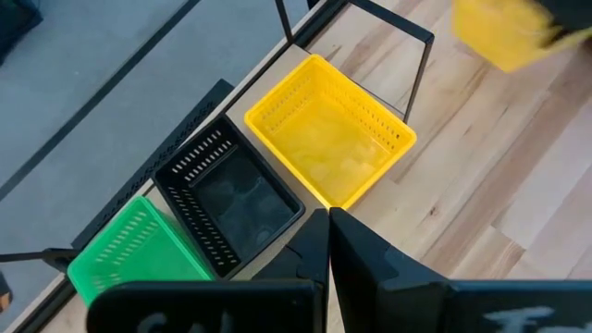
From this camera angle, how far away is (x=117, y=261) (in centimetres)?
36.3

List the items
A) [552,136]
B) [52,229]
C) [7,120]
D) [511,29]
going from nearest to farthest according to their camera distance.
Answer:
[511,29]
[552,136]
[52,229]
[7,120]

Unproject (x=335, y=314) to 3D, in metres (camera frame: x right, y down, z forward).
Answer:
(0.044, 0.175, 0.359)

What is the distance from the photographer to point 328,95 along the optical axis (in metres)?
0.374

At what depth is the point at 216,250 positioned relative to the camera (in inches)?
12.92

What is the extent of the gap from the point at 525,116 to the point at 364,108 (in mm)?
226

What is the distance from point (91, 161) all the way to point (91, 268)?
157.9 cm

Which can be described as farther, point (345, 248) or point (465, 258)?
point (465, 258)

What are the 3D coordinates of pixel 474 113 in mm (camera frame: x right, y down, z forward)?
(235, -75, 399)

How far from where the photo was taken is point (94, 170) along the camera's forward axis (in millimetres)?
1599

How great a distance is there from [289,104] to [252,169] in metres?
0.094

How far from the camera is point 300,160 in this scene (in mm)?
375

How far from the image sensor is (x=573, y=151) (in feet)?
1.181

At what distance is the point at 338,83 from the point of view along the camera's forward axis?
34.4cm

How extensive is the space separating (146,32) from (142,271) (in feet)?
6.332

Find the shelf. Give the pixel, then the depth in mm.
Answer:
[314,29], 479 mm

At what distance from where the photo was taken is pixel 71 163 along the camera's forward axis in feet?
5.417

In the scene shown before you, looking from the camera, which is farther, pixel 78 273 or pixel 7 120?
pixel 7 120
